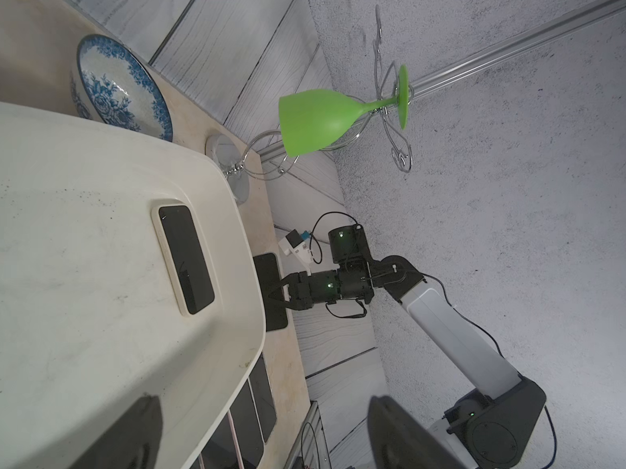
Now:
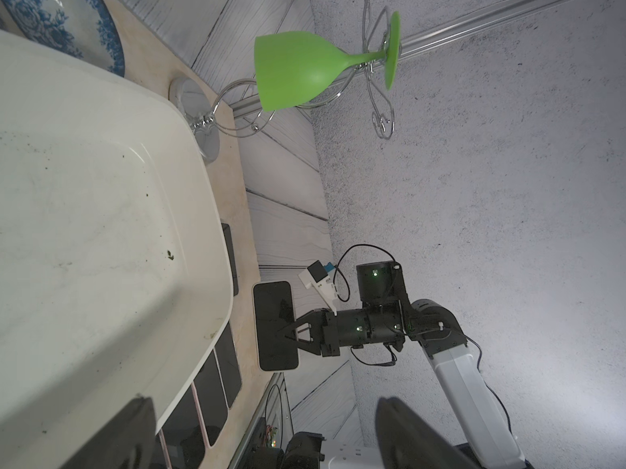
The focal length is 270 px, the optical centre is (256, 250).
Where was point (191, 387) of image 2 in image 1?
[228, 415]
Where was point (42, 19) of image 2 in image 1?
[112, 105]
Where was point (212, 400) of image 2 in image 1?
[248, 433]
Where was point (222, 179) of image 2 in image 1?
[252, 218]
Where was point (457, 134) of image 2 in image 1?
[483, 160]
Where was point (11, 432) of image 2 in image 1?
[78, 444]
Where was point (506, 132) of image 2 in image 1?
[535, 155]
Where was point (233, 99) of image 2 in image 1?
[260, 146]
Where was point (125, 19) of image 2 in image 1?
[170, 94]
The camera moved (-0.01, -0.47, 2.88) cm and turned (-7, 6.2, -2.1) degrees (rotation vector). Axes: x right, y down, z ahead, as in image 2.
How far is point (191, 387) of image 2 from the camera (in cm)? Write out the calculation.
Match in image 1: (228, 415)
Lens distortion: small, but non-square pixels can throw off triangulation
Depth ≈ 39.7 cm
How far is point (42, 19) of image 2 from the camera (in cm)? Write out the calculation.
Match in image 1: (112, 105)
Lens distortion: small, but non-square pixels can throw off triangulation
Depth ≈ 24.8 cm
